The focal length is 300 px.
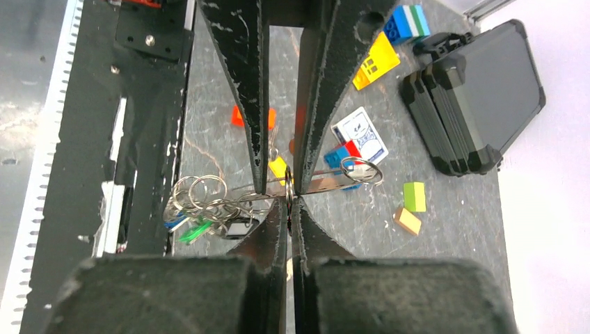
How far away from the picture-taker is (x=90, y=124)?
1.022 ft

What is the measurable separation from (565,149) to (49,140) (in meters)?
0.871

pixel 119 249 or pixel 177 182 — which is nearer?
pixel 119 249

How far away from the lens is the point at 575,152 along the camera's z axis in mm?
607

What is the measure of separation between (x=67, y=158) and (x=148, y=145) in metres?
0.075

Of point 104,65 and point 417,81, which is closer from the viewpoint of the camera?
point 104,65

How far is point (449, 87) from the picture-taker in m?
0.484

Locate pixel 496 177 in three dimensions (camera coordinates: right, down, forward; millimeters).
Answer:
(471, 23, 692)

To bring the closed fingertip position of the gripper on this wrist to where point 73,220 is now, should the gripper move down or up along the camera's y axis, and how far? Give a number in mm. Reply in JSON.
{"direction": "down", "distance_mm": 35}

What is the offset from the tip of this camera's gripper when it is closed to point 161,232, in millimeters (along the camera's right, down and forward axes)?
(-144, 55, 180)

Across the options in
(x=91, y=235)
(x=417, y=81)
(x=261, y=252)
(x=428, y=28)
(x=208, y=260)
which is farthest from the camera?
(x=428, y=28)

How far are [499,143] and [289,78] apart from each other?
0.388 m

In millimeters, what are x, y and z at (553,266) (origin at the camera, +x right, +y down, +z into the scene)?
(534, 203, 612)

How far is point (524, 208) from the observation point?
0.669 metres

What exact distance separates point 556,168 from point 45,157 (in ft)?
2.844

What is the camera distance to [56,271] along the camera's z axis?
278 millimetres

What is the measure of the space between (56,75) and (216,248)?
24.8 cm

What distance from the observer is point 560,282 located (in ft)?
1.970

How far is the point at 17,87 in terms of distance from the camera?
0.943ft

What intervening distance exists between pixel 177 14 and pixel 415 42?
1.537 ft

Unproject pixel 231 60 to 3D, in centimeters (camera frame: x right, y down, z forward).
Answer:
(-1.9, -3.3, 9.3)

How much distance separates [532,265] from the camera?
2.107ft

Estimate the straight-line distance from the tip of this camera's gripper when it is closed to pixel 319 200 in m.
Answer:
0.294

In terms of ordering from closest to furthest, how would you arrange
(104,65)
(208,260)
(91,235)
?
1. (208,260)
2. (91,235)
3. (104,65)

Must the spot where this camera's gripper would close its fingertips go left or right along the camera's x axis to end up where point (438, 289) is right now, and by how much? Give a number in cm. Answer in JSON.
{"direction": "right", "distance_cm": 1.7}

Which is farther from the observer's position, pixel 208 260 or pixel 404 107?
pixel 404 107

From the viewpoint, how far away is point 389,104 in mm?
549
